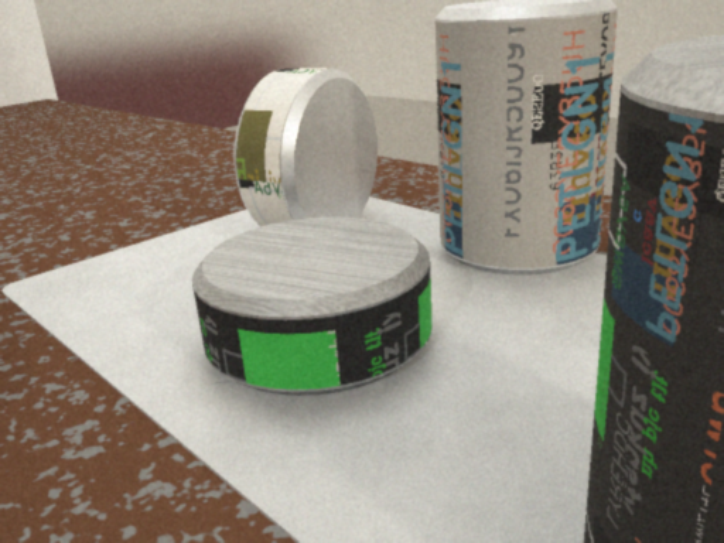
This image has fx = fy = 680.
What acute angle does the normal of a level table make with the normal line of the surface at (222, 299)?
45°.
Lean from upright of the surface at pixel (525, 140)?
0°.
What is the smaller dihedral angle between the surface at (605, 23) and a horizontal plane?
90°.
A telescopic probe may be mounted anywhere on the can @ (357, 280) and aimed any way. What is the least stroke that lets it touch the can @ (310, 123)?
3.2 cm.
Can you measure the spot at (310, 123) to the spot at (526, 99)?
10.0 cm.
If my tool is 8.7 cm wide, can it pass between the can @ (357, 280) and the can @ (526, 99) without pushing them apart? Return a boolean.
False
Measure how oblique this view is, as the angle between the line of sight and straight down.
67°.
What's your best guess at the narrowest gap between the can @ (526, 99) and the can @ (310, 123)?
4.9 cm.
